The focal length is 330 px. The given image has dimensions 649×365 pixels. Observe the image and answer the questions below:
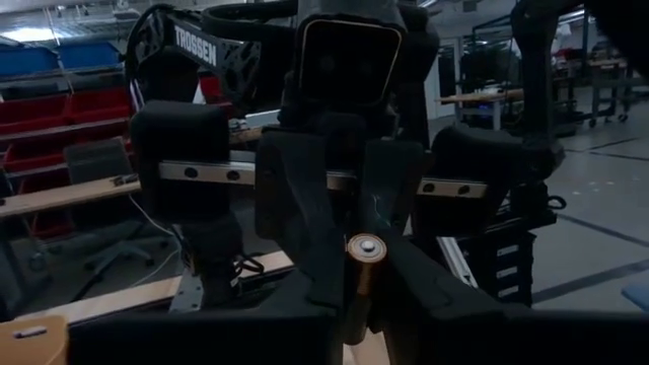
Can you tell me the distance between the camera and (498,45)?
460.8 cm

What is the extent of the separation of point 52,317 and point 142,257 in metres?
2.679

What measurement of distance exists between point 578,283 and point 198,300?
1933 mm

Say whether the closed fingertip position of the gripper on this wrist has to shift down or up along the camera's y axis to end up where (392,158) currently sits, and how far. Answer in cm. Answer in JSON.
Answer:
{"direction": "up", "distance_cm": 3.1}

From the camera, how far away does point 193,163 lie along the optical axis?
0.155 meters

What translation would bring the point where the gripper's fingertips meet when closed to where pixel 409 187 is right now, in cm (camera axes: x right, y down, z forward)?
(2.8, -1.8, 4.3)

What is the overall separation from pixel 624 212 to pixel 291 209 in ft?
10.017

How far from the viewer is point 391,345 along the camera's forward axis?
0.268 ft

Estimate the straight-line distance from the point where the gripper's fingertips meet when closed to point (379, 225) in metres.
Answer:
0.010

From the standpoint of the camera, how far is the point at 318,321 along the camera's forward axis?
3.5 cm

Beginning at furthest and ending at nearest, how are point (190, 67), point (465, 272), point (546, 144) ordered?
point (546, 144)
point (465, 272)
point (190, 67)

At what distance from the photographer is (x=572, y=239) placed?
6.813ft

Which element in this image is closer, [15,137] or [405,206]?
[405,206]

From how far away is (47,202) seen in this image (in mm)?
2279

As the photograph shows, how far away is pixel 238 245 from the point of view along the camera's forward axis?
1.723 ft

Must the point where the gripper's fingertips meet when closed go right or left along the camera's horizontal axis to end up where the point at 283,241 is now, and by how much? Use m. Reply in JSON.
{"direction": "left", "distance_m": 0.029}

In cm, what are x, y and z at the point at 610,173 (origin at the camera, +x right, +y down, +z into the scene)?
(266.5, -10.9, 304.7)

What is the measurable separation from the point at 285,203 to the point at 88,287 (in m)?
3.130

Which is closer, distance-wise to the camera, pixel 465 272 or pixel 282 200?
pixel 282 200

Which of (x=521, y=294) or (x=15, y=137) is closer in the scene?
(x=521, y=294)

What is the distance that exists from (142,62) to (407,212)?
1.323 feet

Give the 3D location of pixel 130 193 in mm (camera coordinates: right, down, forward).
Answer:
(-1421, 55, 2361)

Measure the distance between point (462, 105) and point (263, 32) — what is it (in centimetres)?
515.6

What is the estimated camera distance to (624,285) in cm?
162.2

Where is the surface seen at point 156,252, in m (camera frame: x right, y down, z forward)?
(-1.500, 0.595, 2.881)

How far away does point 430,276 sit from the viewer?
0.230 ft

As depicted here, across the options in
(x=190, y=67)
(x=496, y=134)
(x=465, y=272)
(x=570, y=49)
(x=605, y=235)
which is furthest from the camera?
(x=570, y=49)
